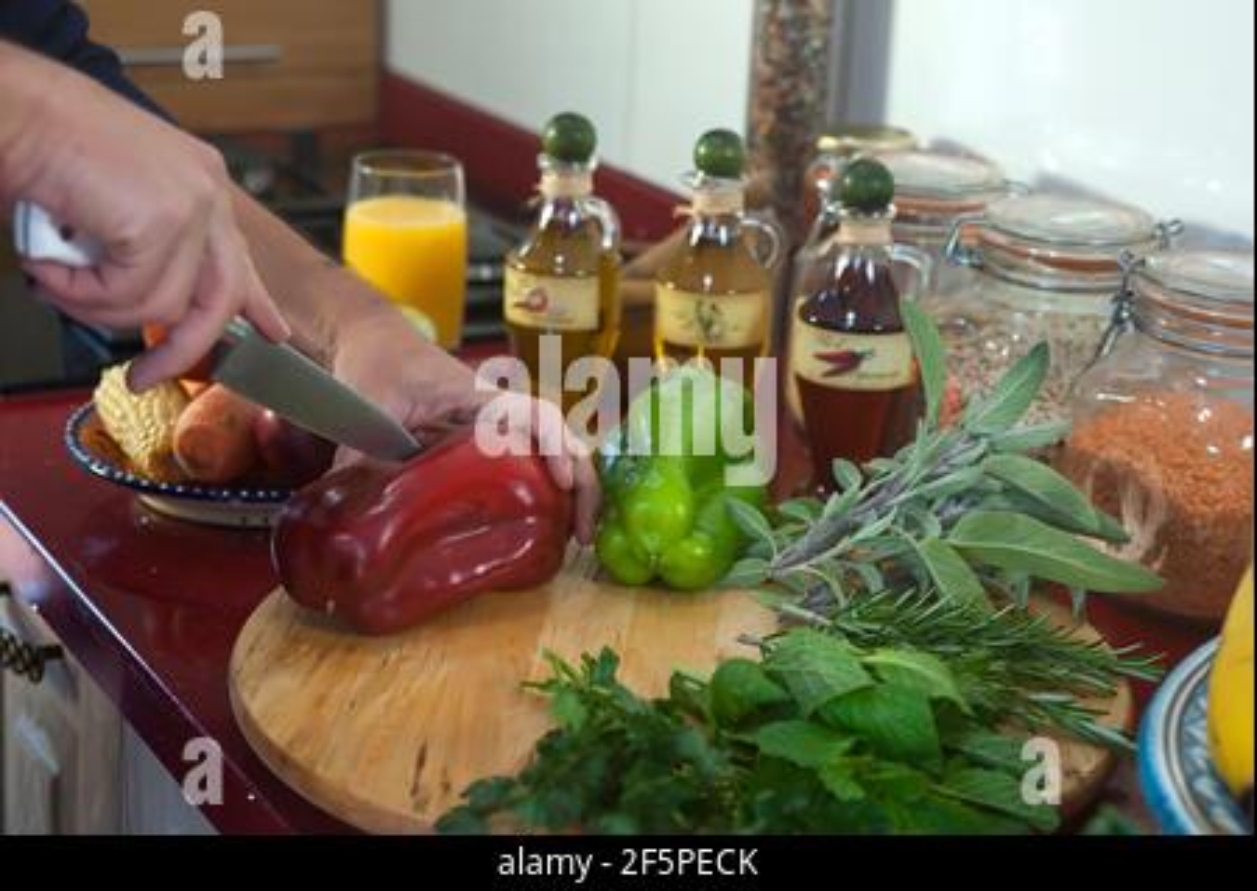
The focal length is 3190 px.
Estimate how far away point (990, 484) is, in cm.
170.0
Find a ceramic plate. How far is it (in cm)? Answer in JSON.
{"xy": [171, 492], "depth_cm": 178.8}
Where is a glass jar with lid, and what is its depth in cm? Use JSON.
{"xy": [1040, 289], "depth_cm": 181.4}
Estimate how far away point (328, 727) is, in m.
1.563
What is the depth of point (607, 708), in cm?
152.2
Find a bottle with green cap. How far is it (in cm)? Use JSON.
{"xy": [856, 330], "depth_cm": 185.0}
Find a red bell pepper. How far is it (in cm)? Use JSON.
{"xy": [420, 534], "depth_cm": 167.5}
